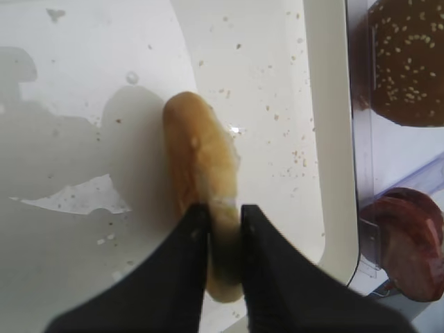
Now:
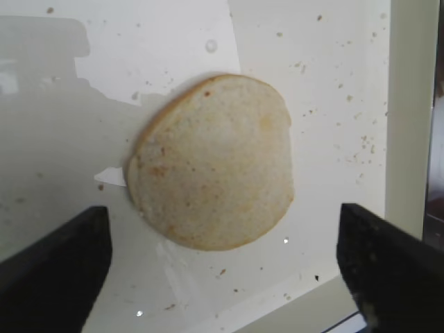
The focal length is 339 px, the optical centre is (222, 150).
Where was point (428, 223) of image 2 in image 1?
[362, 228]
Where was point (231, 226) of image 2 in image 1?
hidden
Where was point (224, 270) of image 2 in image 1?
hidden
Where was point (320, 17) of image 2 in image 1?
[238, 46]
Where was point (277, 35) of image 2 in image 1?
[199, 64]
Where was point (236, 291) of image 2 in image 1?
hidden
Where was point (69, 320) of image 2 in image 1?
on the gripper
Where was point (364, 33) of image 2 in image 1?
[283, 57]
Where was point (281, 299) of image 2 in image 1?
[230, 317]
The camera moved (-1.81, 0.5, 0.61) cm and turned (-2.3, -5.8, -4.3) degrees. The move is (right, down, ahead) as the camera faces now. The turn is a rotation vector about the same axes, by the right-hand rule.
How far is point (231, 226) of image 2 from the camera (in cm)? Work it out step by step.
In image 1: hidden, so can't triangulate
Estimated depth ≈ 17.7 cm
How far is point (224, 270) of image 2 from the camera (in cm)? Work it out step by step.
In image 1: hidden, so can't triangulate
Estimated depth ≈ 19.7 cm
